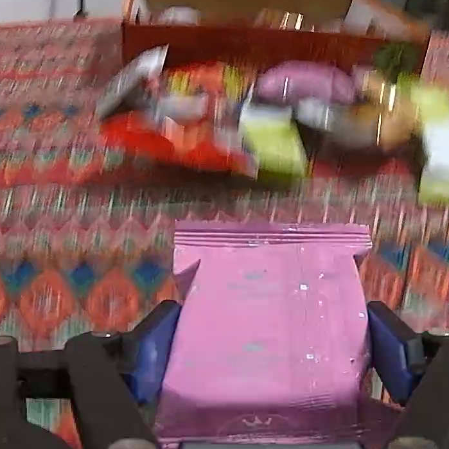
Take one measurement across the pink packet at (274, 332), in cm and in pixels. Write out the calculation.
True span ≈ 5.1 cm
Edges: (176, 331), (368, 333)
Span in the image = √((368 - 176)² + (333 - 331)²) = 192 px
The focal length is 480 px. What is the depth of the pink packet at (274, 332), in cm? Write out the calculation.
Depth = focal length × true span / span in the image = 480 × 5.1 / 192 = 12.8 cm
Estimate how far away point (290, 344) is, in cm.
12.1
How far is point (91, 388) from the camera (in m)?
0.07
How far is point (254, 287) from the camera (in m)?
0.14
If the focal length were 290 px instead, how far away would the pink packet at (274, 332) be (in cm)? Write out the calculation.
Depth = focal length × true span / span in the image = 290 × 5.1 / 192 = 7.7 cm
